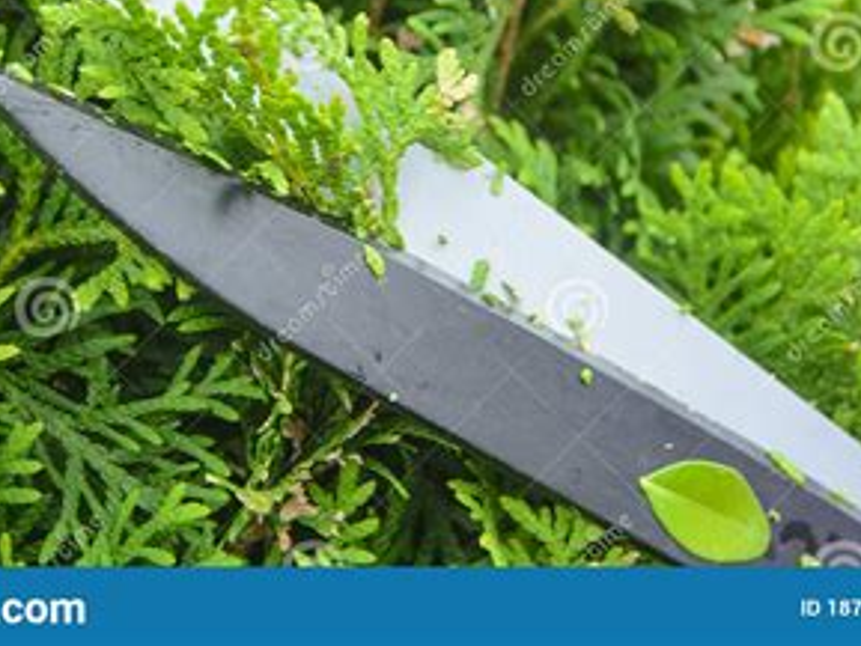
the spot at <102, 260> z-depth: 20.8 in
the small green clipping at <707, 510> distance to camera: 20.9 in
the dark metal blade at <424, 334> z-depth: 20.2 in
